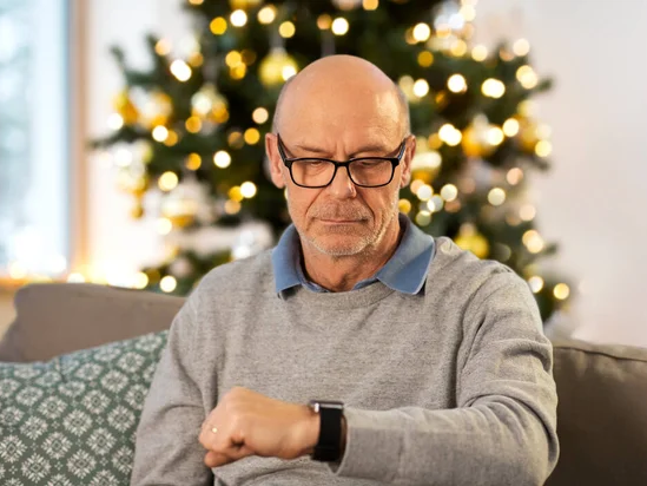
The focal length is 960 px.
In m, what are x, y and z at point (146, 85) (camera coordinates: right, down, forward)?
(-0.61, -0.55, 3.31)

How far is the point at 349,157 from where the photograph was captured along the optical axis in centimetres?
155

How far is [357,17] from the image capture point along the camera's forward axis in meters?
3.21

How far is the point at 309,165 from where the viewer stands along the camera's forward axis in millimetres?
1583

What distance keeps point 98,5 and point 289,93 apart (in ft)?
10.3

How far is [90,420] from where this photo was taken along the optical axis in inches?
67.3

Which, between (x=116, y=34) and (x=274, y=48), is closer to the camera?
(x=274, y=48)

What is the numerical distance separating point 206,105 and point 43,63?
161 centimetres

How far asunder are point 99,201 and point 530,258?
2173mm

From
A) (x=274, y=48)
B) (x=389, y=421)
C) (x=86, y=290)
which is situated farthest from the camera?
(x=274, y=48)

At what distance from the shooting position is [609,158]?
12.5ft

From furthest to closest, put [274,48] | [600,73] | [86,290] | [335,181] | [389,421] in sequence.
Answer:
[600,73]
[274,48]
[86,290]
[335,181]
[389,421]

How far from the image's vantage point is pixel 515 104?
331 cm

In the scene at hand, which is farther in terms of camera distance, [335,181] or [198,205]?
[198,205]

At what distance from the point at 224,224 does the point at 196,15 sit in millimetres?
736

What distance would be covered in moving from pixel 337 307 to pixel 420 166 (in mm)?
1613

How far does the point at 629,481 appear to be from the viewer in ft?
5.07

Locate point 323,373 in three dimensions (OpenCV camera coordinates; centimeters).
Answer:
(0, 21, 155)

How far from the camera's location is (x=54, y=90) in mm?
4496

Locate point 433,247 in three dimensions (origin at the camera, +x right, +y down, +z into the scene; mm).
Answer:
(186, 7, 1626)

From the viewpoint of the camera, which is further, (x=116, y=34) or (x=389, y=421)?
(x=116, y=34)

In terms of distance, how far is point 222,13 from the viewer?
3.28 m

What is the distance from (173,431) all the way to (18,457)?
0.28 metres
